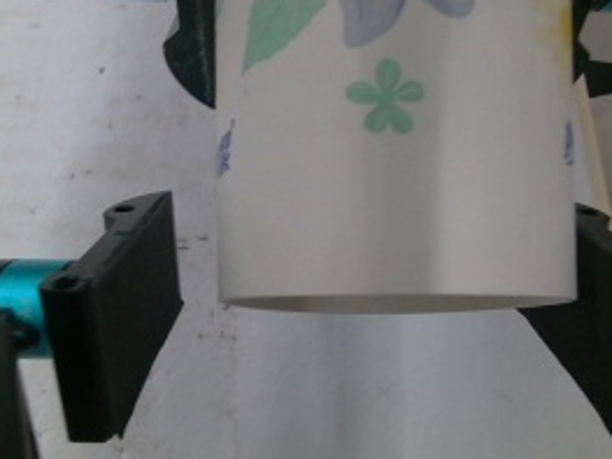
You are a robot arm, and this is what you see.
point (259, 224) depth (from camera) (millimeters) ... 66
distance from point (17, 64) to point (506, 436) (millimeters) ... 240
point (84, 373) distance from lens (millimeters) ... 72
